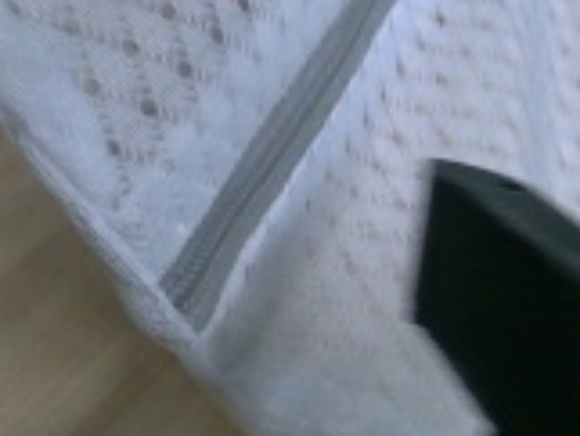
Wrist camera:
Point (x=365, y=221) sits 5 in from the camera.
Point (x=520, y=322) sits 3 in from the camera.
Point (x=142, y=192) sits 4 in from the camera.
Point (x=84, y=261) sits 5 in from the camera.
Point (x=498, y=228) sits 3 in from the camera.
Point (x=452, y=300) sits 4 in from the camera.
